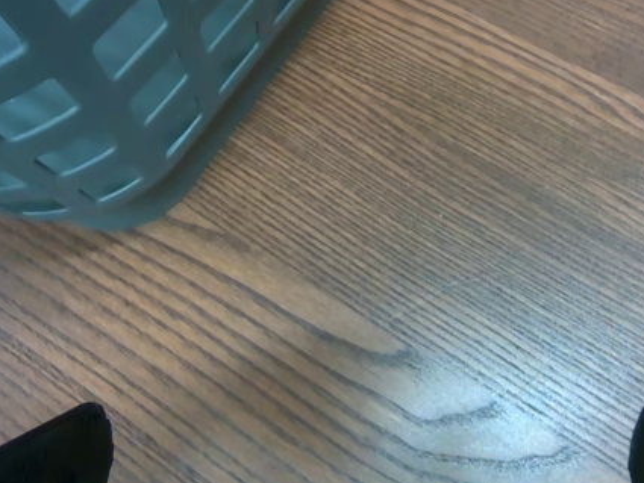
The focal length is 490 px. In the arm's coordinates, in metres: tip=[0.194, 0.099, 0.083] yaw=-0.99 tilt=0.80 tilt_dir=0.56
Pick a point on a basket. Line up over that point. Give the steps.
Basket: at (56, 85)
Going straight down, the gripper lands at: (356, 433)
Offset right in the picture ≈ -0.075 m
Offset up in the picture ≈ 0.080 m
Picture right, in the arm's axes = (cos(yaw), sin(yaw)) = (cos(-0.99), sin(-0.99)) = (0.549, -0.836)
Picture up, in the arm's axes = (-sin(yaw), cos(yaw)) = (0.836, 0.549)
Move = offset right × picture right + offset up × picture up = -0.075 × (0.549, -0.836) + 0.080 × (0.836, 0.549) = (0.026, 0.107) m
Target = tip + move = (0.194, 0.099) + (0.026, 0.107) = (0.220, 0.206) m
Distance to move = √(0.026² + 0.107²) = 0.110 m
Lined up already (within 0.02 m)? 0.110 ≥ 0.02, so no
